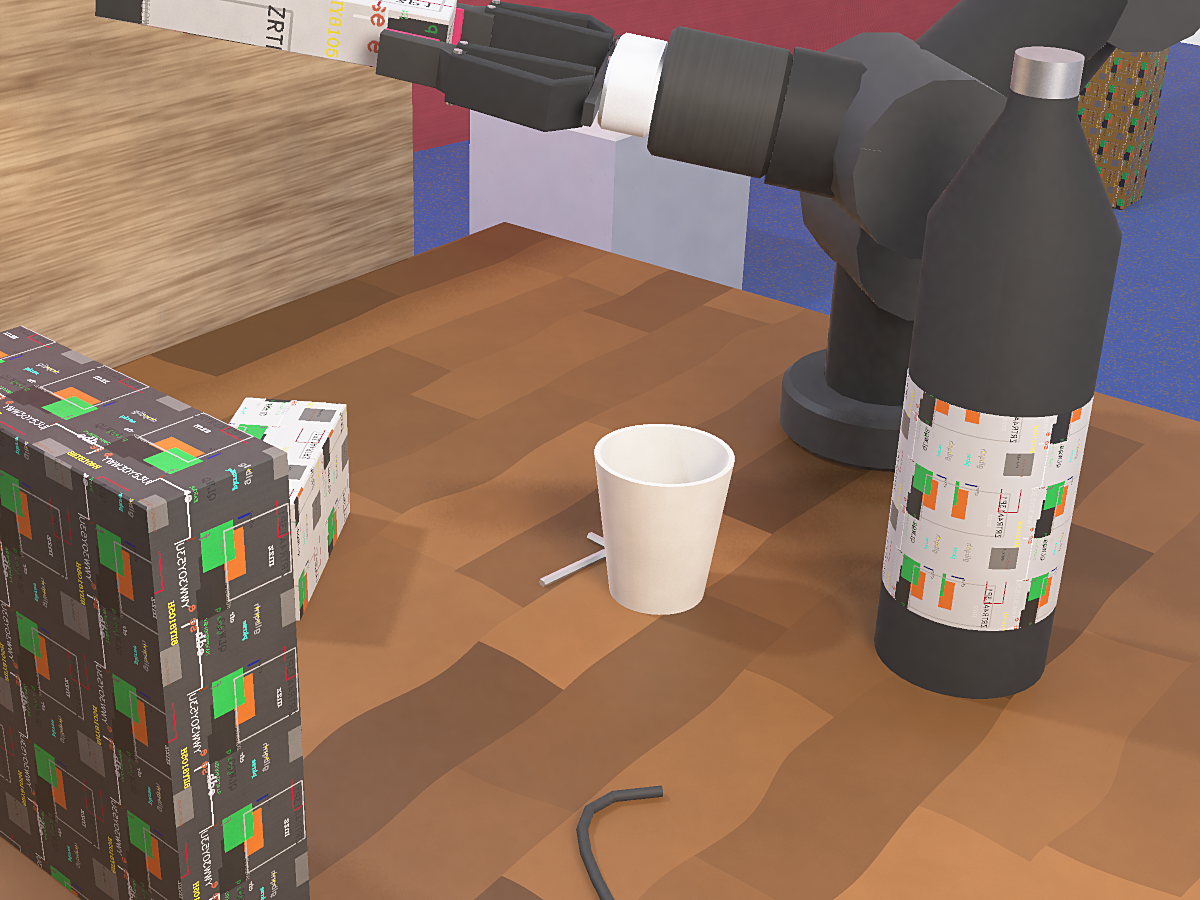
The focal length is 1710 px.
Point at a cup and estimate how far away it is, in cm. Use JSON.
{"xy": [661, 518], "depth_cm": 87.8}
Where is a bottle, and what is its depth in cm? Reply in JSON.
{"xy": [999, 395], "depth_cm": 78.1}
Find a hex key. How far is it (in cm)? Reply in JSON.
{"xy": [577, 564], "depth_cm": 95.0}
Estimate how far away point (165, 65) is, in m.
1.283
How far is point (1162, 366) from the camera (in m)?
2.814
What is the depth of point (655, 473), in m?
0.939
